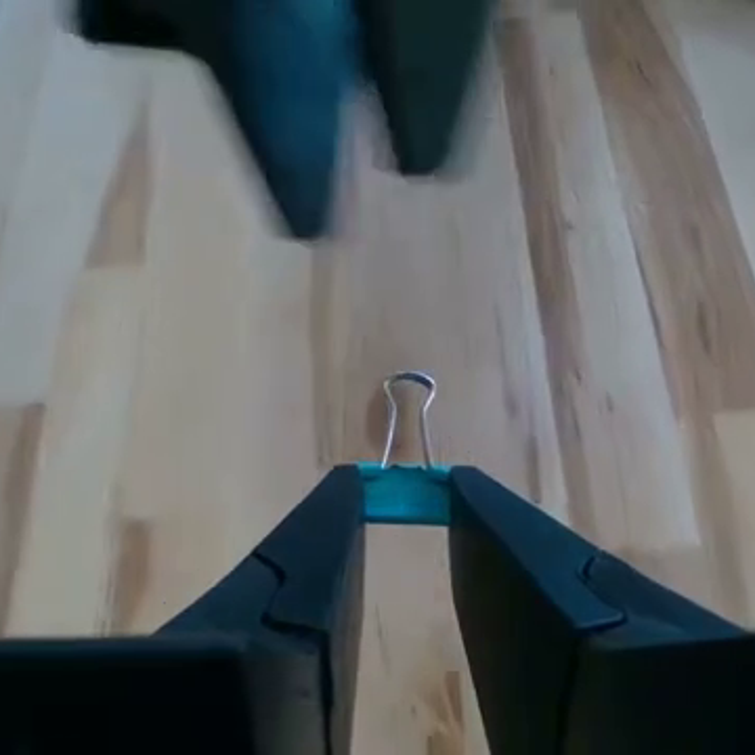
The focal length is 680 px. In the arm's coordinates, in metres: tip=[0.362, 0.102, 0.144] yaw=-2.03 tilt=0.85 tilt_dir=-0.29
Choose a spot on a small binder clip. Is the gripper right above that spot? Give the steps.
Small binder clip: at (401, 472)
Going straight down, the gripper lands at: (411, 493)
Error right in the image ≈ -0.001 m
Error up in the image ≈ 0.003 m
Image right, in the arm's axes = (cos(yaw), sin(yaw)) = (cos(-2.03), sin(-2.03)) = (-0.443, -0.896)
Image up, in the arm's axes = (-sin(yaw), cos(yaw)) = (0.896, -0.443)
Move = error right × image right + error up × image up = -0.001 × (-0.443, -0.896) + 0.003 × (0.896, -0.443) = (0.003, 0.000) m
Target = tip + move = (0.362, 0.102) + (0.003, 0.000) = (0.365, 0.102) m
Length of the move = √(0.003² + 0.000²) = 0.003 m
Lined up (within 0.02 m)? 0.003 < 0.02, so yes
